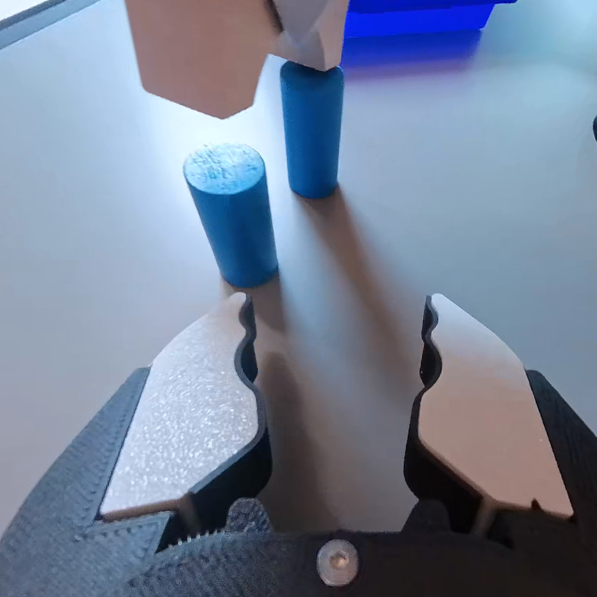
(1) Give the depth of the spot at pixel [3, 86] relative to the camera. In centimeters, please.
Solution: 26.3 cm
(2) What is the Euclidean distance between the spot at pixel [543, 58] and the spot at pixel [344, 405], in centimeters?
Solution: 35.2 cm
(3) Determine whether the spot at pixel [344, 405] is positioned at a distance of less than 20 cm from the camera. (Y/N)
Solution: Y
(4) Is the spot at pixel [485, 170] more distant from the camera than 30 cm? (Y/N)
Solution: N
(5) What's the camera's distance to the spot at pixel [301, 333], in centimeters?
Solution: 16.9 cm
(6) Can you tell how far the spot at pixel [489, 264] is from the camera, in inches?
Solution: 7.4 in
